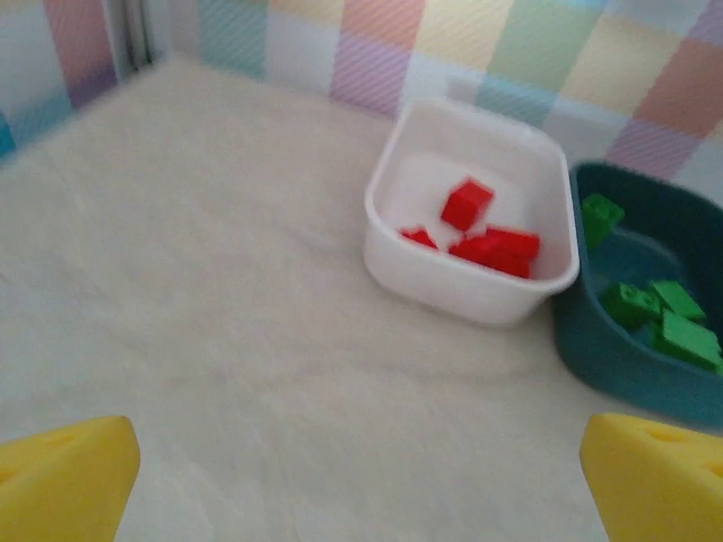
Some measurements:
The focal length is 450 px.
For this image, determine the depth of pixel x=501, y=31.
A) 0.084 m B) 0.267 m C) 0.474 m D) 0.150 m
C
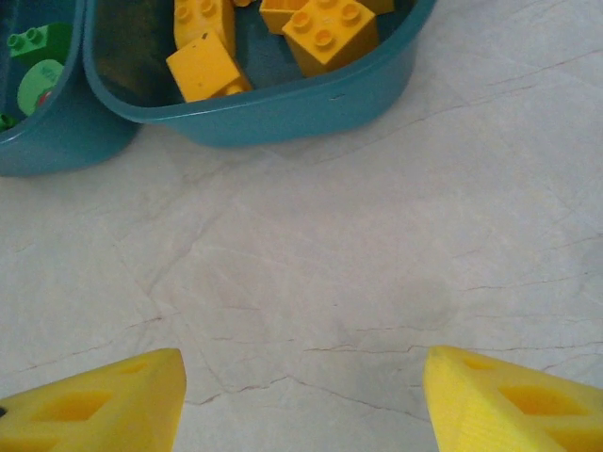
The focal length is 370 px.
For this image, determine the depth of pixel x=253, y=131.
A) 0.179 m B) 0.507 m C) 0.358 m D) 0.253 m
A
